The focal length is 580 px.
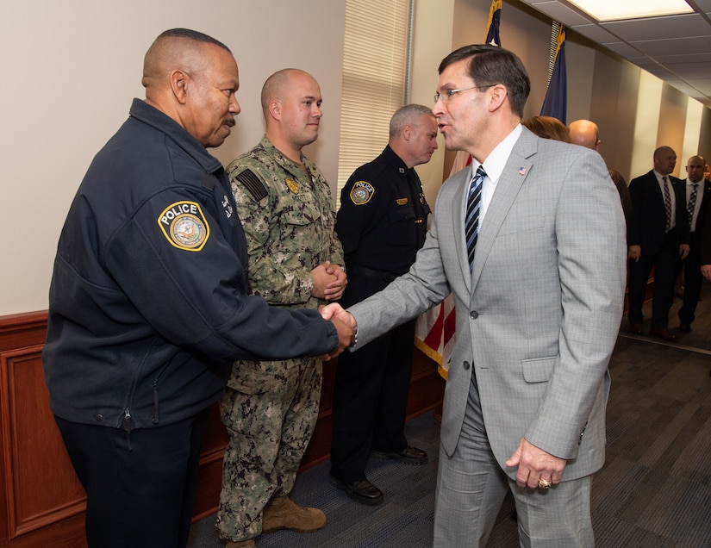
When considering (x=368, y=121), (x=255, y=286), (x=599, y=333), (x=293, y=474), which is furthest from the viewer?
(x=368, y=121)

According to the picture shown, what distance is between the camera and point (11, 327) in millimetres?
1818

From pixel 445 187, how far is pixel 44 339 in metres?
1.38

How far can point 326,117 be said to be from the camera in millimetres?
2793

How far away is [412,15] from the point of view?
12.1 feet

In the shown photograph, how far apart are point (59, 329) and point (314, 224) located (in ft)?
3.53

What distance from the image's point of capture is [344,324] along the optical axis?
61.9 inches

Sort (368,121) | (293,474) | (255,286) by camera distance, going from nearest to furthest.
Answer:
1. (255,286)
2. (293,474)
3. (368,121)

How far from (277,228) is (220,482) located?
3.88ft

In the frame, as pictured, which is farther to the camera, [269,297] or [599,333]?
[269,297]

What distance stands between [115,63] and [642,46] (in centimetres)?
500

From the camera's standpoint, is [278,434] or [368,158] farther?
[368,158]

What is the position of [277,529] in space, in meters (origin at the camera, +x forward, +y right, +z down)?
(2.38, -0.32, 1.04)

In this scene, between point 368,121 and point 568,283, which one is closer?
point 568,283

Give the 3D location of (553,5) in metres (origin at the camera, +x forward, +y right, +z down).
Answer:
(4.17, 1.42, -1.92)

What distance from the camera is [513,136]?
1.44 m

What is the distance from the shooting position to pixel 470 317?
145 centimetres

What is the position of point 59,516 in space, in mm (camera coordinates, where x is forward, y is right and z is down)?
(2025, -1026, 842)

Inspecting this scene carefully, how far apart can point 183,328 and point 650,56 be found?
5.98m

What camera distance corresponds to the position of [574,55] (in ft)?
17.7

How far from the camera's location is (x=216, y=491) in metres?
2.50

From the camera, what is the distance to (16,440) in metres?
1.89

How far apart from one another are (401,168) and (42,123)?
1.57 metres
